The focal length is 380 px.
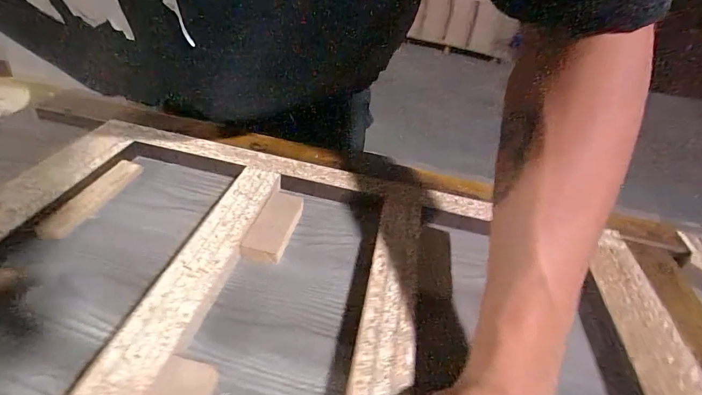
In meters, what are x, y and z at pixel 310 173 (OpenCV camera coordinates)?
(-0.044, -0.025, 0.396)

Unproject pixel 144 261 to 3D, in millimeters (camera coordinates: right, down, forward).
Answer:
(-169, 52, 302)

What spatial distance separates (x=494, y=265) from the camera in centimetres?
23.7

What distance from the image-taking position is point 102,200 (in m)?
0.34

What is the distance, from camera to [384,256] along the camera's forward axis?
315mm

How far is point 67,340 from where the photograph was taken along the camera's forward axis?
0.793ft

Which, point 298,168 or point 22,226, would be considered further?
point 298,168

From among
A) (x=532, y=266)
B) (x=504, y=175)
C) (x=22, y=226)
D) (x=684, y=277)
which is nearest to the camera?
(x=532, y=266)

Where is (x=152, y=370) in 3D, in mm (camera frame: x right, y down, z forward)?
(-117, 102, 217)

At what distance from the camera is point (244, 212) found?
1.101ft

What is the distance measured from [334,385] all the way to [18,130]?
449 mm

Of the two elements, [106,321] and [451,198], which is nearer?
[106,321]

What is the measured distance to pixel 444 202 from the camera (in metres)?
0.39

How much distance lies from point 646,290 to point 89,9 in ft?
1.50

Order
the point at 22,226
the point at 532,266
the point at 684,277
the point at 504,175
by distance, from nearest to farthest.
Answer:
the point at 532,266
the point at 504,175
the point at 22,226
the point at 684,277

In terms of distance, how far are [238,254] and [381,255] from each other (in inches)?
4.76

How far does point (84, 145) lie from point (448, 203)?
14.95 inches

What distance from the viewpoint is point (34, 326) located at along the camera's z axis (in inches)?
9.62

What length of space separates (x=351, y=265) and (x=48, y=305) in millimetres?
225

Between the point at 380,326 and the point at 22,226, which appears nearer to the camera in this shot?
the point at 380,326

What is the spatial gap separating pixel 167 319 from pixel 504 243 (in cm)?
22.1

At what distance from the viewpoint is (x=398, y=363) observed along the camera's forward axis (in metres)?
0.24

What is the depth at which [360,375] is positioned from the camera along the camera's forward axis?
0.23m
